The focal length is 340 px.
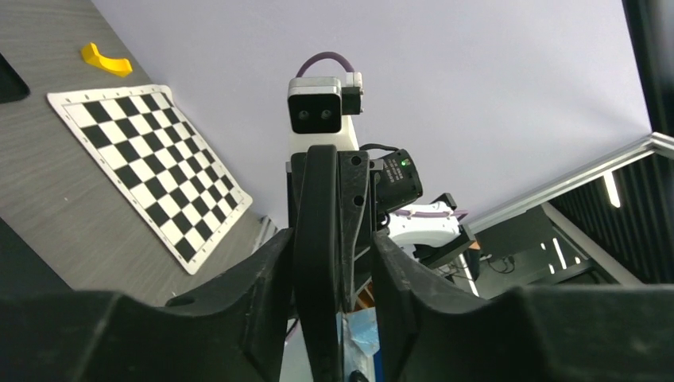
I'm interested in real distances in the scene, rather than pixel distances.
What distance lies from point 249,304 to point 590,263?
5.410m

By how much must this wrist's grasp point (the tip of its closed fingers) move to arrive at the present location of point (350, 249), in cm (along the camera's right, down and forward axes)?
(1.2, 1.9, 7.4)

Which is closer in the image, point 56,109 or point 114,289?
point 114,289

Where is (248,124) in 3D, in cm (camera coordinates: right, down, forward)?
(-21.1, -16.0, 81.6)

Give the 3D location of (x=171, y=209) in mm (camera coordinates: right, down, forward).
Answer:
(-289, 31, 596)

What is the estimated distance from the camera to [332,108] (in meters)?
0.277

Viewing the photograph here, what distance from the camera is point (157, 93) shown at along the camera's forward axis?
72.8cm

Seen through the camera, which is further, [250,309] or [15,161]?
[15,161]

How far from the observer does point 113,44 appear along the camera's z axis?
0.674 meters

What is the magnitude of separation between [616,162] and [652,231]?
3528mm

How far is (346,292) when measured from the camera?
7.96 inches

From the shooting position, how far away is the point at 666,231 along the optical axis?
320.3 cm

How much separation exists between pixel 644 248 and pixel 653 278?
1.311 feet

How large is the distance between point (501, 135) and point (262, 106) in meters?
0.572

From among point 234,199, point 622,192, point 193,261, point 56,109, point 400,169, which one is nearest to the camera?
point 400,169

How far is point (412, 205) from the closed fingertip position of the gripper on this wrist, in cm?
36.8

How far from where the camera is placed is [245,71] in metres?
0.764

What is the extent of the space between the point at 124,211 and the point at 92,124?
15.0 centimetres

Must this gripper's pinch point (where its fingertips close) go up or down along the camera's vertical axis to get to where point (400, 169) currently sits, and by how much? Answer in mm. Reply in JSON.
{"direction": "up", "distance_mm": 41}

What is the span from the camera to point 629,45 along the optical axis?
737 mm

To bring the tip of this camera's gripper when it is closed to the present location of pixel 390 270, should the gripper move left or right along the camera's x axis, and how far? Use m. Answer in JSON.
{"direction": "right", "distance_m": 0.018}

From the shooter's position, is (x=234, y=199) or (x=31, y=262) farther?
(x=234, y=199)

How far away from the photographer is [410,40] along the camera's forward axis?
73.4 centimetres

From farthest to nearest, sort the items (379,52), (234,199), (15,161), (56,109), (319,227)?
(234,199) > (379,52) > (56,109) > (15,161) > (319,227)

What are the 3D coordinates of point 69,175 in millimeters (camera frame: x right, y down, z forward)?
(-357, -22, 453)

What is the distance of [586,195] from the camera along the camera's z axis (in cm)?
418.8

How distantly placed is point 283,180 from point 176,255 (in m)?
0.371
